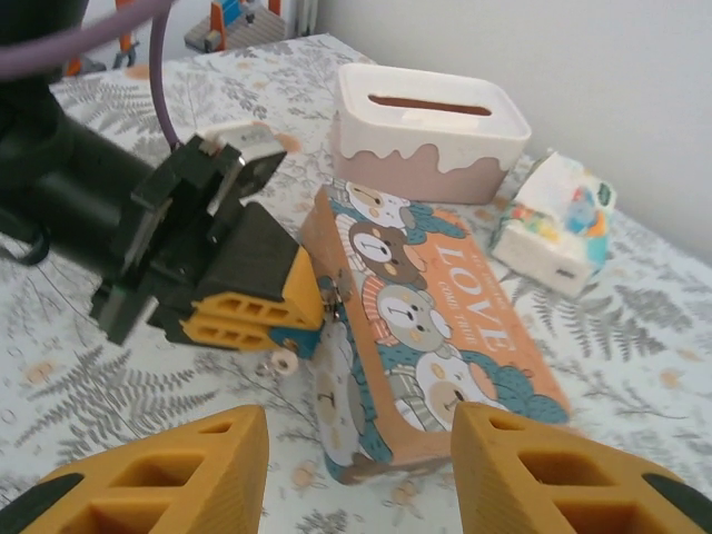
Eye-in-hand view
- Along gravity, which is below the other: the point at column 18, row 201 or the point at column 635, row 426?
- The point at column 635, row 426 is lower.
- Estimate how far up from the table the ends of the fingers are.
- The drop is 19.3 centimeters.
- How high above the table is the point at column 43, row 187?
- Its height is 15.7 centimeters.
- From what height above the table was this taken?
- It's 28.3 centimeters up.
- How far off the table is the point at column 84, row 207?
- It's 15.1 centimeters up.
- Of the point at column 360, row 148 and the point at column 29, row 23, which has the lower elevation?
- It's the point at column 360, row 148.
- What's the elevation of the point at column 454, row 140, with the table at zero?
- Its height is 8.2 centimeters.
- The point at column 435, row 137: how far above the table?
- Its height is 8.2 centimeters.
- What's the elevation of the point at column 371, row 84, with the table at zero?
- Its height is 8.4 centimeters.
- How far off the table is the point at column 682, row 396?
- Its height is 0.0 centimeters.
